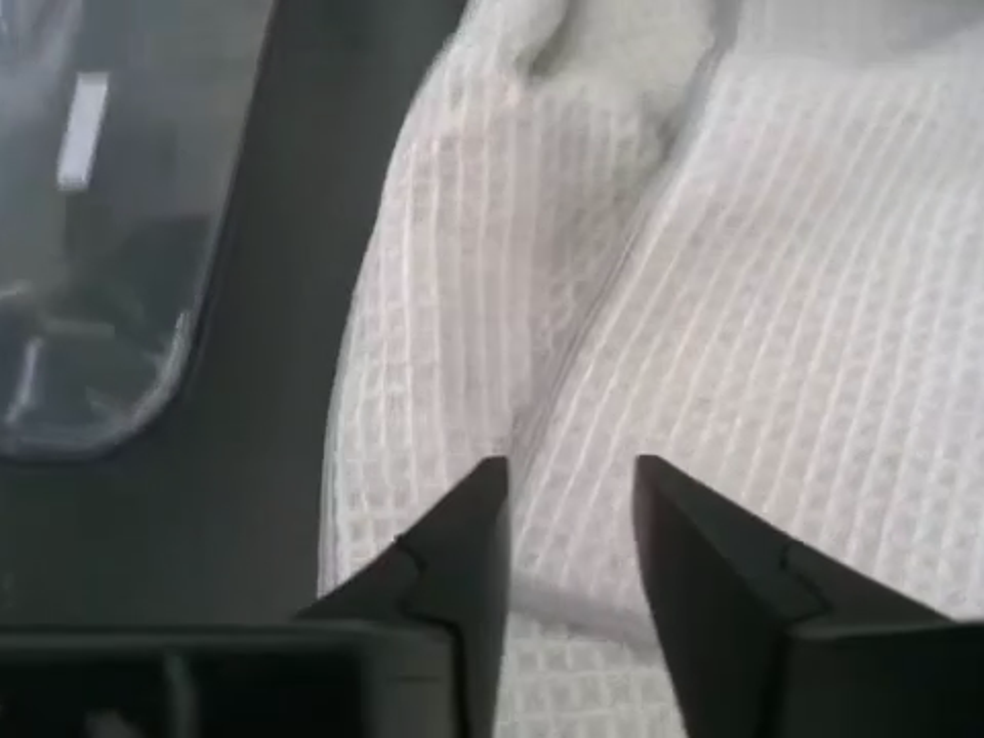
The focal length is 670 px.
> A person stands in front of the camera, facing it. Which of their hands, right or left, is farther from the white tag at (91, 80)?
left
> After a pan to centre the white tag at (91, 80) that stops halfway, on which side of centre does the white tag at (91, 80) remain, left or right?
left
